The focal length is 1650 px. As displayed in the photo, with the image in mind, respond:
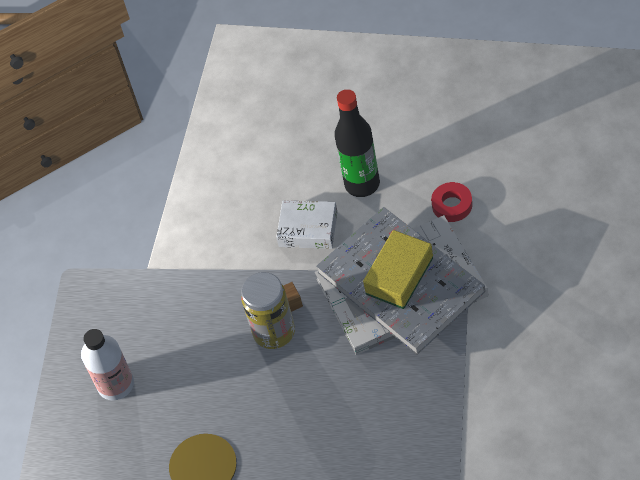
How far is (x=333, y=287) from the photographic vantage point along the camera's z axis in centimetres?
261.7

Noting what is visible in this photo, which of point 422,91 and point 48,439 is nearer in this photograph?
point 48,439

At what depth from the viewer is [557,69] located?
2832 mm

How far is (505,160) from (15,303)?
1512 millimetres

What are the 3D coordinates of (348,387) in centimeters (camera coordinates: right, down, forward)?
(4.4, 22.7, 254.1)

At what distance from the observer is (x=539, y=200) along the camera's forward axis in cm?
268.9

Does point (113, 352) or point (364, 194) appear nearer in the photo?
point (113, 352)

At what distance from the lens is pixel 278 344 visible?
2.58 meters

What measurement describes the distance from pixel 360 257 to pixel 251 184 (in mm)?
272

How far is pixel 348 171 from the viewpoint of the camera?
2683 mm

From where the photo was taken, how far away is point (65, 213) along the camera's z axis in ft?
12.96

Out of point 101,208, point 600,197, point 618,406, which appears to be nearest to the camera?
point 618,406

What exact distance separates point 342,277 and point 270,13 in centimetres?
174.7

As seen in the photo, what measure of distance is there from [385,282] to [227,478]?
0.38 meters

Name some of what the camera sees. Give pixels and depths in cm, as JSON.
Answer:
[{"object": "sponge", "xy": [398, 269], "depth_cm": 254.8}]

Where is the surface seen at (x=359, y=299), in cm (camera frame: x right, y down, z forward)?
(6.2, 9.3, 257.4)

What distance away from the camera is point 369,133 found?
2.63m

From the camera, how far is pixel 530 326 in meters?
2.56
